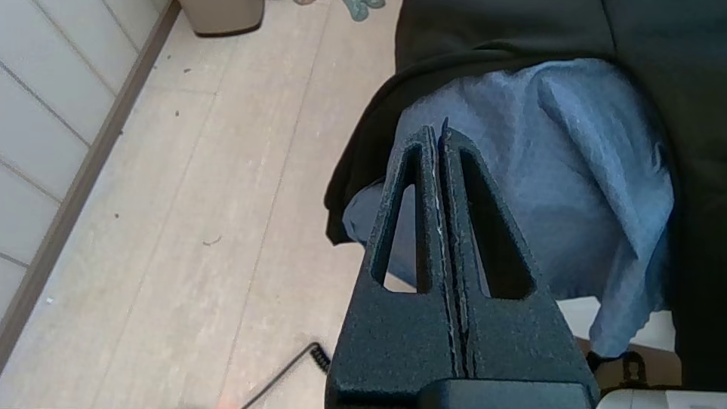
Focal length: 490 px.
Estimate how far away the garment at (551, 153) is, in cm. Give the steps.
True size: about 19.8 cm
Edges: (477, 76), (663, 271)
Apparent size = sqrt((663 - 477)^2 + (271 - 76)^2) = 269 px
Depth = focal length * true size / apparent size = 490 * 19.8 / 269 = 36.1 cm
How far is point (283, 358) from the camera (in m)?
0.810
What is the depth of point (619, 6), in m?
0.350
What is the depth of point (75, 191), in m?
0.971
